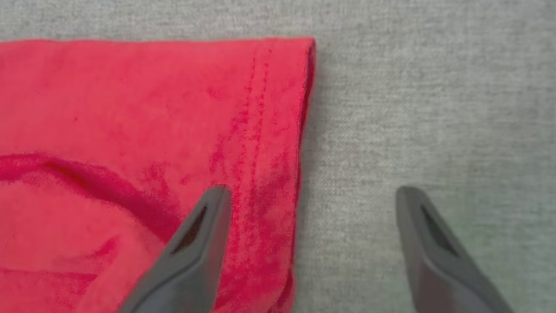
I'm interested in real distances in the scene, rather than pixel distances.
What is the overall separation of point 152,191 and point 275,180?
0.044 m

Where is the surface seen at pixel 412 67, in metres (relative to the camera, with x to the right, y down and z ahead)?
(0.042, -0.028, 0.127)

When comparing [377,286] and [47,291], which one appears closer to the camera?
[377,286]

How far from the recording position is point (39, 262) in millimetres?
147

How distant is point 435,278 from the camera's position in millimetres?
76

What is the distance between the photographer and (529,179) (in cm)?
11.6

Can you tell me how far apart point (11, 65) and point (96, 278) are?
0.280ft

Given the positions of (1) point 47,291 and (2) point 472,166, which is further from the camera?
(1) point 47,291

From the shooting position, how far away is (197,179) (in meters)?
0.138

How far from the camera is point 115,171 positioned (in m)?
0.147

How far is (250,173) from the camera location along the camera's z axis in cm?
13.1

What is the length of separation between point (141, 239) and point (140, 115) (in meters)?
0.042

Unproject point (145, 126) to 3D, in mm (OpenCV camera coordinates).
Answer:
(-44, -10, 144)

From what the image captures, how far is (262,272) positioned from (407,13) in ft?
0.304

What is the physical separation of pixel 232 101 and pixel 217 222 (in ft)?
0.170

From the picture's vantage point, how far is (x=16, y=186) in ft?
0.495

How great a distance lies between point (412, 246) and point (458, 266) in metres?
0.012

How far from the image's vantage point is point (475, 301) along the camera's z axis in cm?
6.9

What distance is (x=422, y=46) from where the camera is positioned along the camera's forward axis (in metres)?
0.127

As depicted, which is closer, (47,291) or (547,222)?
(547,222)

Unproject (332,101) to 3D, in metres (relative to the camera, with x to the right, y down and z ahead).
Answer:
(0.017, -0.017, 0.132)
